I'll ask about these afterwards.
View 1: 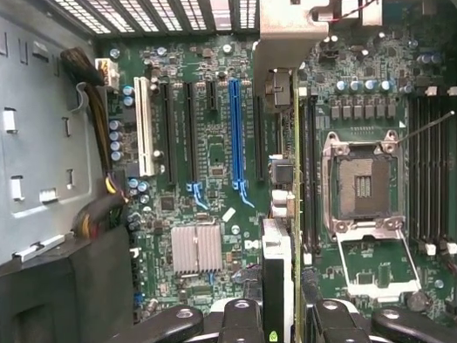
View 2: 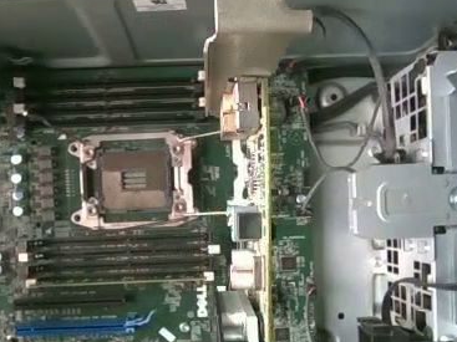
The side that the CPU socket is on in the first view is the right.
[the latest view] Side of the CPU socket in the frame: left.
